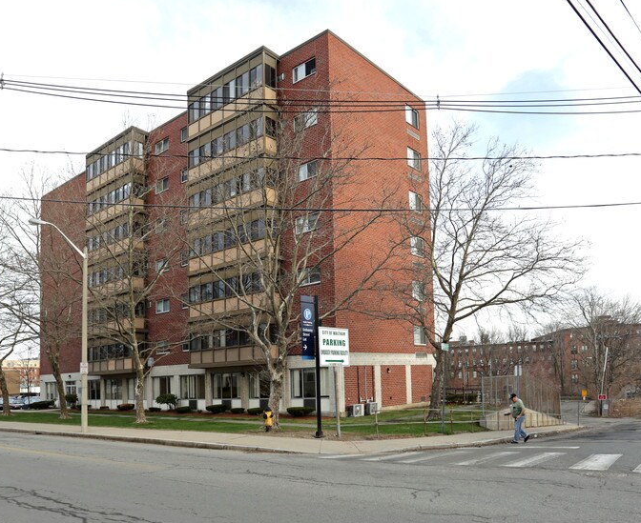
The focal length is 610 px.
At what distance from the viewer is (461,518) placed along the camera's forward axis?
783 cm

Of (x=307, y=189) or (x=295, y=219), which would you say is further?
(x=307, y=189)

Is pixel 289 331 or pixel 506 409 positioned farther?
pixel 289 331

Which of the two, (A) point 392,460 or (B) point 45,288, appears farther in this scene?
(B) point 45,288

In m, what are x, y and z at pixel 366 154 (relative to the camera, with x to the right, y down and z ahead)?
(2.61, -6.06, 35.03)

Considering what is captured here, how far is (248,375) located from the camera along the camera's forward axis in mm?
38465

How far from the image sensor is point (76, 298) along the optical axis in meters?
36.7

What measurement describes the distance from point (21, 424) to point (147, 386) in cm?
1534

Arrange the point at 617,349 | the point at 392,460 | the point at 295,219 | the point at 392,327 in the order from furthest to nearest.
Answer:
the point at 617,349 → the point at 392,327 → the point at 295,219 → the point at 392,460

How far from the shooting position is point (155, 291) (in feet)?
146

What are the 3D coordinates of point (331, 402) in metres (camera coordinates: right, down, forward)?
(0.60, 7.76, 33.57)

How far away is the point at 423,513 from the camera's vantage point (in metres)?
8.09

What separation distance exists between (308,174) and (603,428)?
22.6m

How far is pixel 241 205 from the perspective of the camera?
85.0 feet

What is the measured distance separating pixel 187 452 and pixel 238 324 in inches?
588

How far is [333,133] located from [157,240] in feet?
40.4

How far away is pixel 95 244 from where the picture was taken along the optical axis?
137 ft

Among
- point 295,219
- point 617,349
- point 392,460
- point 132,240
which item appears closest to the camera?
point 392,460

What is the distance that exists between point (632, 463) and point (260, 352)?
23.9 meters

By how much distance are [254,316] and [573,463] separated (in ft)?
46.9

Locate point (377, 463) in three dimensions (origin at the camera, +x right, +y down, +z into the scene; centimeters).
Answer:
(133, 476, 1441)

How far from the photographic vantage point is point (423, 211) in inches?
1180

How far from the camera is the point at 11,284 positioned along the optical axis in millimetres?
35862
